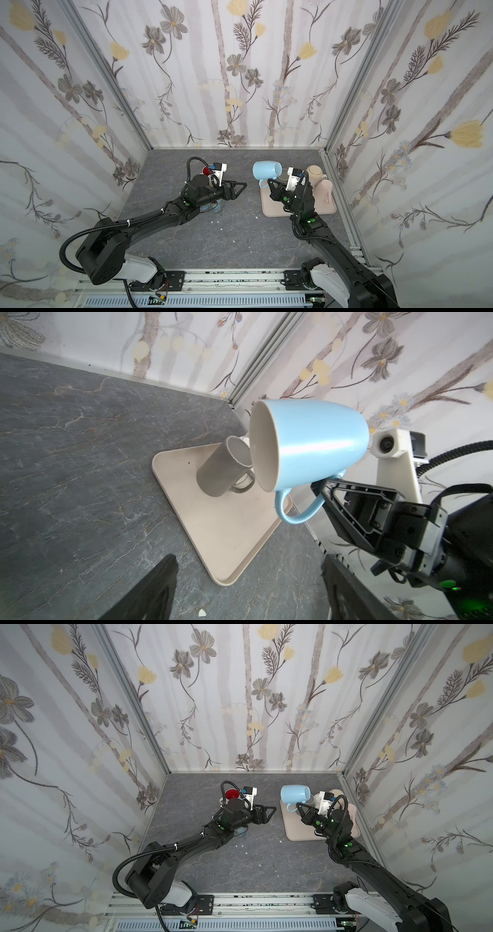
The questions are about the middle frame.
Aligning the TCP with the grey mug near x=221, y=470 requires a shift to the left.
Along the camera's viewing axis, the grey mug near x=221, y=470 is 340 millimeters out.
